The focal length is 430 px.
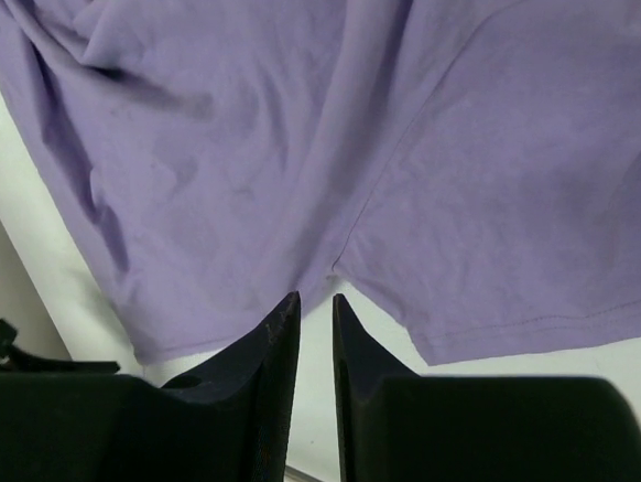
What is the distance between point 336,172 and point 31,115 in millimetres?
347

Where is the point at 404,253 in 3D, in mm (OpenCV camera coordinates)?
(49, 7, 251)

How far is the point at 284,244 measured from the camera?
30.8 cm

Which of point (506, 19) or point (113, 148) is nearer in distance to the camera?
point (506, 19)

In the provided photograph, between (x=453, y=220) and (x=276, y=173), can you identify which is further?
(x=276, y=173)

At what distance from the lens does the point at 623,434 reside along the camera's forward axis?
0.031 meters

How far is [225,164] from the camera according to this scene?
0.309m

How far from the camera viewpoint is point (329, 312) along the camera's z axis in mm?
311

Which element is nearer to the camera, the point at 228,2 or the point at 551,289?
the point at 551,289

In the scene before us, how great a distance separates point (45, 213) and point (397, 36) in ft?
1.706

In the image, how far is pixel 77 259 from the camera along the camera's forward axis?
55.1 centimetres

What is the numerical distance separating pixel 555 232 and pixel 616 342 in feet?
0.203

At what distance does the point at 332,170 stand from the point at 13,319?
2.397 ft

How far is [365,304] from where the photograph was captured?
28.8 centimetres

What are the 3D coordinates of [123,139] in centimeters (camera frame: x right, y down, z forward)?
(-16.1, -8.3, 35.8)

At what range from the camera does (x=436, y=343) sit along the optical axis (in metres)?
0.265

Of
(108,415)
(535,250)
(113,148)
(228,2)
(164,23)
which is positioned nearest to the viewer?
(108,415)

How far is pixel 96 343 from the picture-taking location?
64.8 centimetres

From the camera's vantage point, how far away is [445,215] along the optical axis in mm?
226

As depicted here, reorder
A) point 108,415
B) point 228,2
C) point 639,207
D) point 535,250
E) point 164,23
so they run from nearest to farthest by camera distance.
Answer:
1. point 108,415
2. point 639,207
3. point 535,250
4. point 228,2
5. point 164,23

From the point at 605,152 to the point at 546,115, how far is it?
0.091 feet

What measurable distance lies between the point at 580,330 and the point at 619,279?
0.034 metres

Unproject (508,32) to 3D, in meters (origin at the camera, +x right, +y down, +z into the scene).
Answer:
(0.078, -0.086, 0.176)
